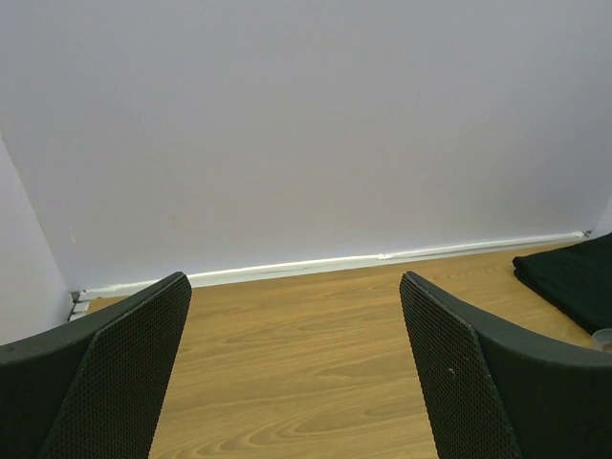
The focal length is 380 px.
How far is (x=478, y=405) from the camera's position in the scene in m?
0.082

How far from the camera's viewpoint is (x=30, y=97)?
524 mm

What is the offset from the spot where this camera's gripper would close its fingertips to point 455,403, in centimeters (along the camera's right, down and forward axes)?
(4.4, 2.7, -5.4)

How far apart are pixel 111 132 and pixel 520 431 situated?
63.8 centimetres

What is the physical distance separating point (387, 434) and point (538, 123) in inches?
25.23

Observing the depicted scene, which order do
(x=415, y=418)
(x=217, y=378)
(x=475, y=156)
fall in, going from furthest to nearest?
(x=475, y=156) > (x=217, y=378) > (x=415, y=418)

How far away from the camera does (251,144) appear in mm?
627

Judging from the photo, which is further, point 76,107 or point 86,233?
point 86,233

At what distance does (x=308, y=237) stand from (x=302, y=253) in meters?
0.039

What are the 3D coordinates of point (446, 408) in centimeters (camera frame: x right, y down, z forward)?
(3.8, 4.8, 10.2)

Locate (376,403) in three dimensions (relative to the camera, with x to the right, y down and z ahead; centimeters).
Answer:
(9.2, 23.0, 50.8)

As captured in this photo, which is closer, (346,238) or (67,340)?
(67,340)

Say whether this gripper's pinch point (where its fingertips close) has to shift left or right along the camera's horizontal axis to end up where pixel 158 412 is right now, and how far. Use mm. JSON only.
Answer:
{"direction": "left", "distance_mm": 43}

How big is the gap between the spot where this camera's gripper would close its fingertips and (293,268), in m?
0.612

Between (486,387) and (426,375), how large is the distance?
4.3 centimetres

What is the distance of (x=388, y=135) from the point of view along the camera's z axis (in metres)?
0.671

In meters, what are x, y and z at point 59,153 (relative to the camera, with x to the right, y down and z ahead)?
(-0.383, -0.125, 0.569)

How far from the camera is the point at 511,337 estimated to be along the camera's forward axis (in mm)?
82

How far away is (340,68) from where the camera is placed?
0.592m

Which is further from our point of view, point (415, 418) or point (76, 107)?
point (76, 107)

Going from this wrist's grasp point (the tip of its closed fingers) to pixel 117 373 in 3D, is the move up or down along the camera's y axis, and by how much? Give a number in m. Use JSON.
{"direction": "down", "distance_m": 0.019}

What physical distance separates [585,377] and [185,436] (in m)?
0.508

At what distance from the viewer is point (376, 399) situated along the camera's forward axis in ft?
1.681

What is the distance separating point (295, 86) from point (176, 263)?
392 millimetres

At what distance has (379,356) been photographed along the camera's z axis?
575 mm

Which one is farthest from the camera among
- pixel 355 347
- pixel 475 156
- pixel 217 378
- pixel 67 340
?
pixel 475 156

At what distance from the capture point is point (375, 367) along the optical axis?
55.7 centimetres
